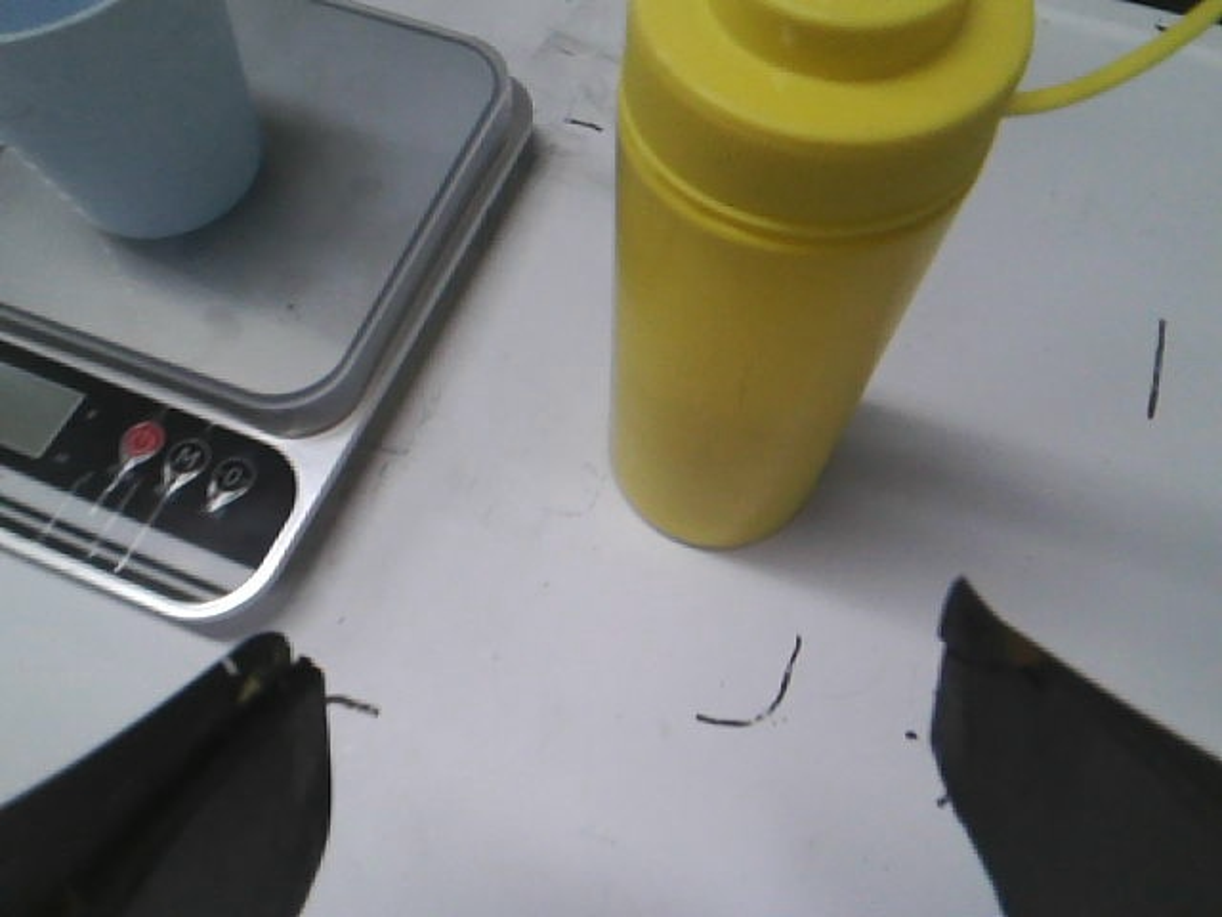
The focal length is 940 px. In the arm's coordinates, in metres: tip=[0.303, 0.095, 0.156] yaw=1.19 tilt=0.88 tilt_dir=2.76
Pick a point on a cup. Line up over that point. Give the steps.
Cup: at (125, 100)
Going straight down, the gripper lands at: (630, 839)
Error right in the picture ≈ -0.114 m
Error up in the picture ≈ 0.148 m
Picture right, in the arm's axes = (cos(yaw), sin(yaw)) = (cos(1.19), sin(1.19)) = (0.372, 0.928)
Picture up, in the arm's axes = (-sin(yaw), cos(yaw)) = (-0.928, 0.372)
Move = error right × picture right + error up × picture up = -0.114 × (0.372, 0.928) + 0.148 × (-0.928, 0.372) = (-0.180, -0.051) m
Goal = tip + move = (0.303, 0.095) + (-0.180, -0.051) = (0.123, 0.044) m
Distance to move = √((-0.180)² + (-0.051)²) = 0.187 m
Lined up to begin with (within 0.02 m)? 0.187 ≥ 0.02, so no
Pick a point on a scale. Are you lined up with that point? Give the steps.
Scale: at (197, 377)
Going straight down, the gripper lands at: (630, 839)
Error right in the picture ≈ -0.116 m
Error up in the picture ≈ 0.114 m
Picture right, in the arm's axes = (cos(yaw), sin(yaw)) = (cos(1.19), sin(1.19)) = (0.372, 0.928)
Picture up, in the arm's axes = (-sin(yaw), cos(yaw)) = (-0.928, 0.372)
Move = error right × picture right + error up × picture up = -0.116 × (0.372, 0.928) + 0.114 × (-0.928, 0.372) = (-0.149, -0.065) m
Goal = tip + move = (0.303, 0.095) + (-0.149, -0.065) = (0.154, 0.030) m
Distance to move = √((-0.149)² + (-0.065)²) = 0.163 m
Lined up (within 0.02 m)? 0.163 ≥ 0.02, so no
